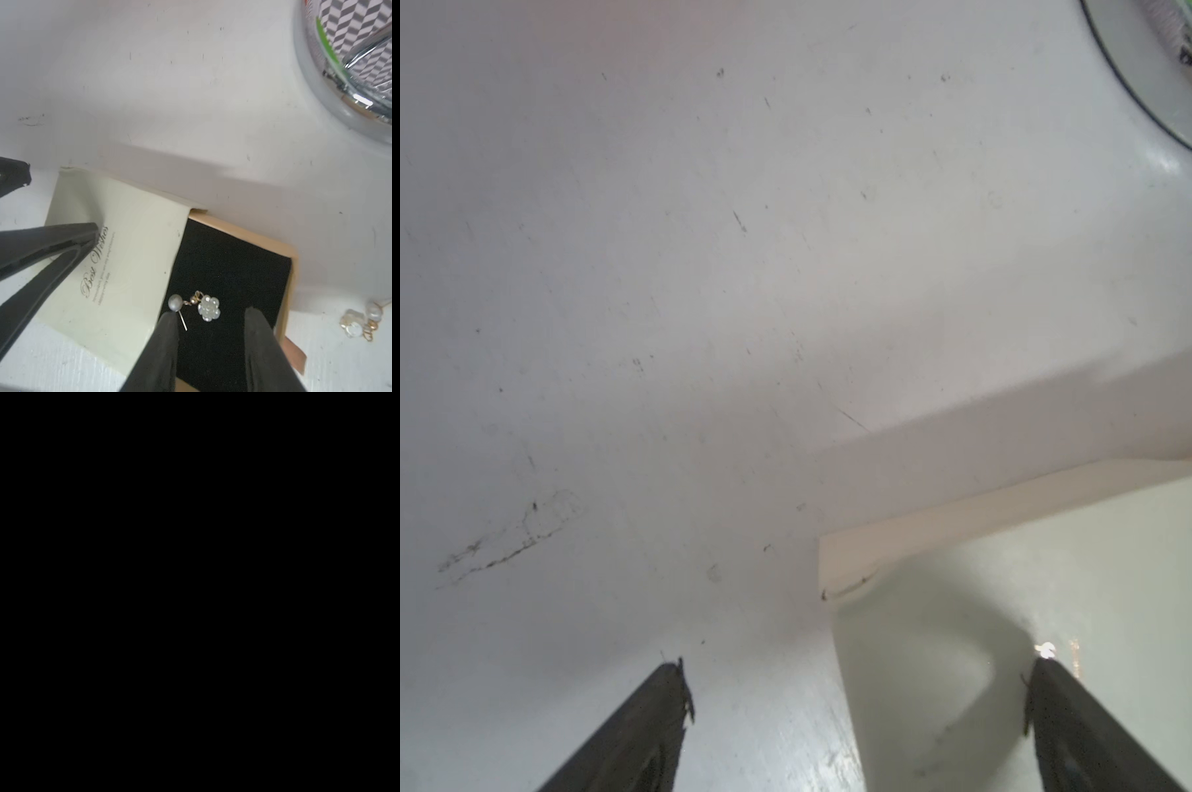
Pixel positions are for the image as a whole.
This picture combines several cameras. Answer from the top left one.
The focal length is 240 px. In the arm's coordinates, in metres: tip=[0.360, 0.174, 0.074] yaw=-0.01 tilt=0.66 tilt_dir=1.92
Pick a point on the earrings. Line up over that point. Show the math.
Earrings: pixel (207, 308)
Spot straight below the gripper: (209, 298)
Offset right in the picture ~ 0.000 m
Offset up in the picture ~ -0.004 m
Picture right, in the arm's axes = (cos(yaw), sin(yaw)) = (cos(-0.01), sin(-0.01)) = (1.000, -0.010)
Picture up, in the arm's axes = (-sin(yaw), cos(yaw)) = (0.010, 1.000)
Move = offset right * picture right + offset up * picture up = 0.000 * (1.000, -0.010) + (-0.004) * (0.010, 1.000) = (0.000, -0.004) m
New position = tip + move = (0.360, 0.174) + (0.000, -0.004) = (0.360, 0.170) m
Distance to move = sqrt(0.000**2 + (-0.004)**2) = 0.004 m
Already lined up (within 0.02 m)? 0.004 < 0.02, so yes
